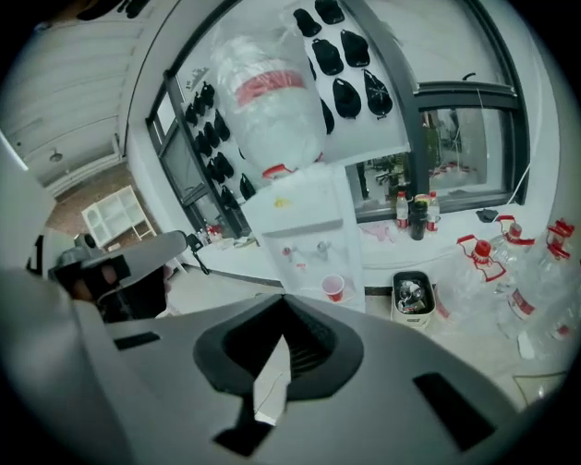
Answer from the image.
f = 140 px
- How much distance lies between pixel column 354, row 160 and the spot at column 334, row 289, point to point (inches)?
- approx. 29.4 in
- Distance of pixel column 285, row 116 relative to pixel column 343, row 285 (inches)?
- approx. 19.6 in
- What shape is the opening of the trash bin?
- It is roughly rectangular with rounded corners.
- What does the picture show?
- It shows a fisheye view over a gripper towards a white water dispenser near windows, with large empty-looking plastic bottles and a bin beside it.
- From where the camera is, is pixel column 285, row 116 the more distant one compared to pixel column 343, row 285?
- no
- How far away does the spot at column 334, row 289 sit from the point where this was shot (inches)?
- approx. 17.4 in
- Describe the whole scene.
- A wide-angle view shows a bright room with white walls and dark-framed windows, with a gripper in the foreground. A water dispenser topped by a large clear bottle stands in the middle, with a small bin and several big clear bottles with red caps and handles to its right. Many black caps hang in rows behind the dispenser, and a white shelf stands against a brick wall on the left.
